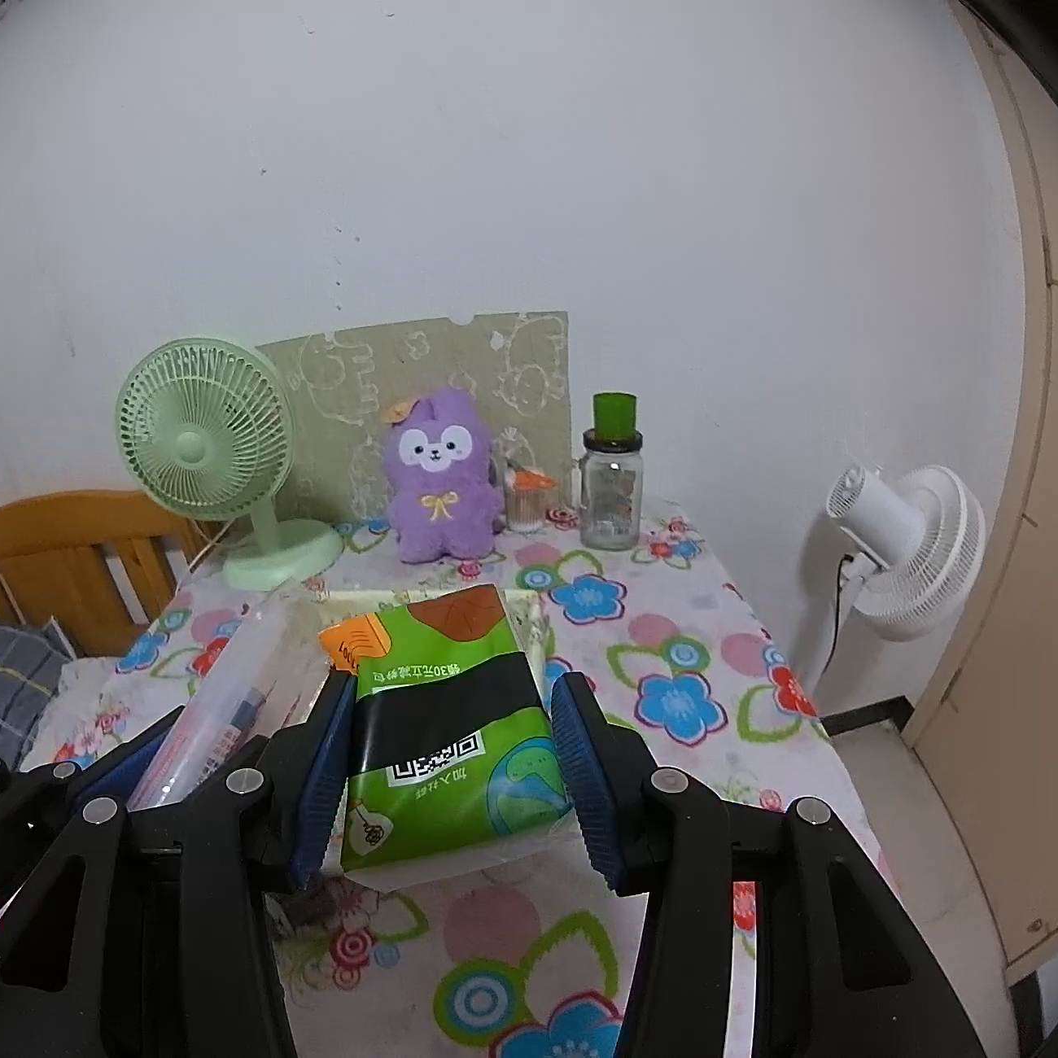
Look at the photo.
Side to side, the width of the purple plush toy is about 13 cm.
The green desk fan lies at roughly 47 cm from the camera.
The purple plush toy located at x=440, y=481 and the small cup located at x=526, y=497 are 12 cm apart.
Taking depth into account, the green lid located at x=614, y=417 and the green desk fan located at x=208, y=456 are 44 cm apart.
